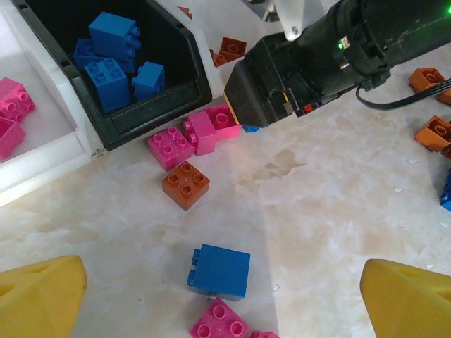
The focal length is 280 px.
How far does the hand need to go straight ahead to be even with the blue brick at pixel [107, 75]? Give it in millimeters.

217 mm

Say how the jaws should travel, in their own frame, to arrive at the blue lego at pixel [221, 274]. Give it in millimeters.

left 1 mm; down 84 mm; forward 79 mm

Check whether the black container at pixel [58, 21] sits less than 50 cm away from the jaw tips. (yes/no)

yes

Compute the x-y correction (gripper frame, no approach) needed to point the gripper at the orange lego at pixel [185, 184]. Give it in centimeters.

left 3.3 cm; down 4.6 cm

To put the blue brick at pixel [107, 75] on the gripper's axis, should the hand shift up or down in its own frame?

up

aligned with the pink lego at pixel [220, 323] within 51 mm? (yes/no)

no

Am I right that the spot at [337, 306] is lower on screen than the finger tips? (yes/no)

yes

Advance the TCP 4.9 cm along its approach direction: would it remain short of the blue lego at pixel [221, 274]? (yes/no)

yes

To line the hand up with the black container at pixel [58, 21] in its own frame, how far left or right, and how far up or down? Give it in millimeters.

left 179 mm; up 88 mm

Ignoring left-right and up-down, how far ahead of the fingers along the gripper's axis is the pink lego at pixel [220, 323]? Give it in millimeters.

59 mm

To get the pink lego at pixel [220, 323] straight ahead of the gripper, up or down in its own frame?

down

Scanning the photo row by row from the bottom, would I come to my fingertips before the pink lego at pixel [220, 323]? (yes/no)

no

